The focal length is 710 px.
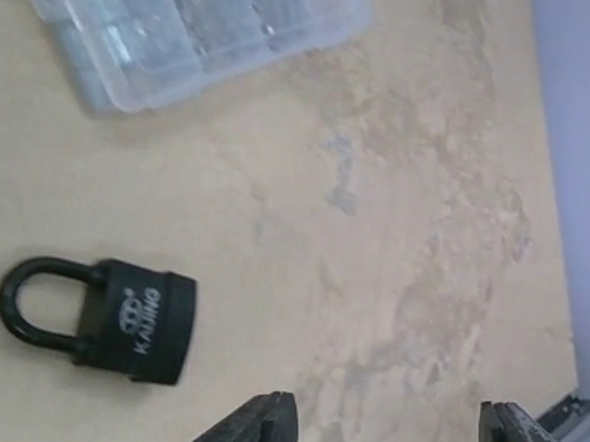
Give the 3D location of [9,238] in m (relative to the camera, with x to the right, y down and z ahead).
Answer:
(-0.125, 0.009, 0.344)

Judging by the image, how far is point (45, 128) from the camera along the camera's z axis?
362 mm

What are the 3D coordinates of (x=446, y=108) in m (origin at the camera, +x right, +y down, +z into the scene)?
(0.133, -0.097, 0.612)

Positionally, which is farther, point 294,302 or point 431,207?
point 431,207

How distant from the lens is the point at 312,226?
1.577ft

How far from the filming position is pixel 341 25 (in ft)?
1.493

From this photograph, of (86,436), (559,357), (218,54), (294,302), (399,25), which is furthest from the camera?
(559,357)

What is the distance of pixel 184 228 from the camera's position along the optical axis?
40.9 centimetres

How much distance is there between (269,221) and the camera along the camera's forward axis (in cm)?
45.4

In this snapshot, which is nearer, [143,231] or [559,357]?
[143,231]

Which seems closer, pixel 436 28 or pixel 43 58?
pixel 43 58

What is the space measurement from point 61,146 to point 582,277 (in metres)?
0.615

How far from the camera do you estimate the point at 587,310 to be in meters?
0.779

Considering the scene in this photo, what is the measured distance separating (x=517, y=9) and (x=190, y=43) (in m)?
0.472

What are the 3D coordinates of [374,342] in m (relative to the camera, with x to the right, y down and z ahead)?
(0.059, 0.090, 0.510)

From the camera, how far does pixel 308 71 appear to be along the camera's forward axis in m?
0.495

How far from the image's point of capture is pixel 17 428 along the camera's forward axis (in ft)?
1.092

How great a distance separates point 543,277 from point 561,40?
27.6 centimetres

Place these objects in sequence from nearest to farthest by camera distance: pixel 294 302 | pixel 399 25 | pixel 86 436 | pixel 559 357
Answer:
pixel 86 436, pixel 294 302, pixel 399 25, pixel 559 357

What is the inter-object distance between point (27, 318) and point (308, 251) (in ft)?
0.612

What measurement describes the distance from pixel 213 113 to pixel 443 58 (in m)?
0.266

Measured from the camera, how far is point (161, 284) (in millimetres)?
364

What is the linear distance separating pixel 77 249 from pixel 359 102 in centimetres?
24.6
